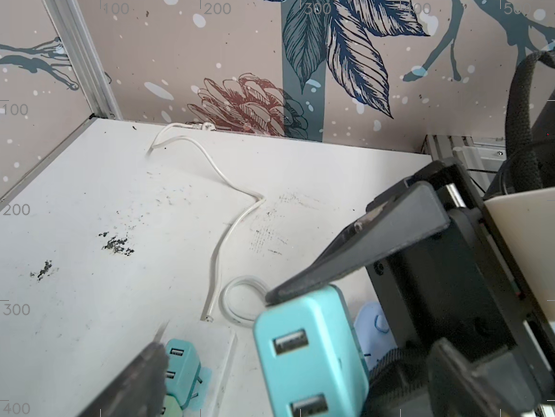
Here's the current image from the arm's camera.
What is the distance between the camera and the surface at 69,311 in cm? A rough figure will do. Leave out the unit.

43

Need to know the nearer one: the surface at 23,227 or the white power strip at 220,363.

white power strip at 220,363

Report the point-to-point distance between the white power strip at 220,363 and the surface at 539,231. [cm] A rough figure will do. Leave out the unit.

32

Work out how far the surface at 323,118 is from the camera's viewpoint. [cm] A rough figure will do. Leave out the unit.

66

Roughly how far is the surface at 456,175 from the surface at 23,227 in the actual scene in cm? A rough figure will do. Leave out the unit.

60

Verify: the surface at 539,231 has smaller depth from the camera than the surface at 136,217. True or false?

True

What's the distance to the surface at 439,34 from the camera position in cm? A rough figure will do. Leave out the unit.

49

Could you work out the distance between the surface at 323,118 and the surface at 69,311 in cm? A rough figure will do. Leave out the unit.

51

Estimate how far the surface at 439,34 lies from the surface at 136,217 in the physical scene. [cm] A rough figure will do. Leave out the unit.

56

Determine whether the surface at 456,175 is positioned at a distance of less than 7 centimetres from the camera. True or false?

False

